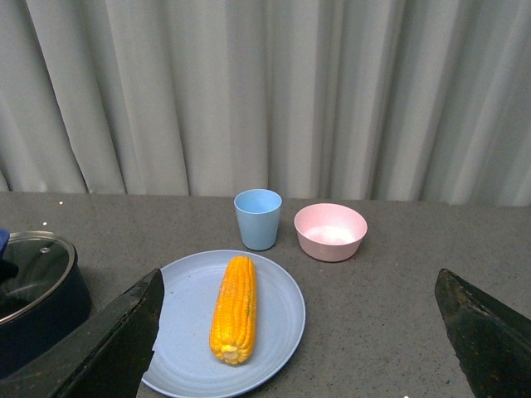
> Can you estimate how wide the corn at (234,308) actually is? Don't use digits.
five centimetres
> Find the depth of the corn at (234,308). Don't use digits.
thirty-nine centimetres
